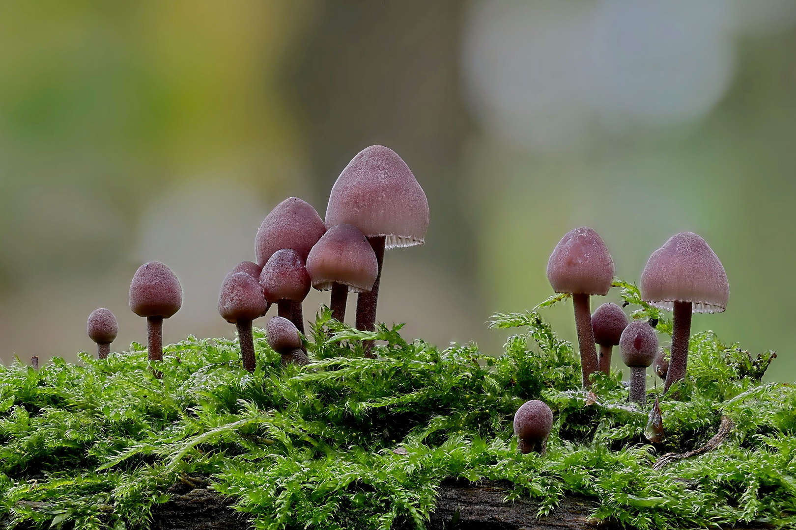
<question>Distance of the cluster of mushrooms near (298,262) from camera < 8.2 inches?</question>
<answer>yes</answer>
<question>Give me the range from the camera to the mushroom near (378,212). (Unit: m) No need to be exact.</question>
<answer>Estimated at 0.15 meters.</answer>
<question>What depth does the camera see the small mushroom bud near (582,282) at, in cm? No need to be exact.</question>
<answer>That's 15 centimeters.</answer>
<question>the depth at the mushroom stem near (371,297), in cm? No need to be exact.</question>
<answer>Looks like 16 centimeters.</answer>
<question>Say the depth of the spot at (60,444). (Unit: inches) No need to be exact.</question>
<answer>I'd estimate 5 inches.</answer>
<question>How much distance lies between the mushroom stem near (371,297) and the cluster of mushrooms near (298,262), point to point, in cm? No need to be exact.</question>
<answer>Straight line: 2 centimeters.</answer>
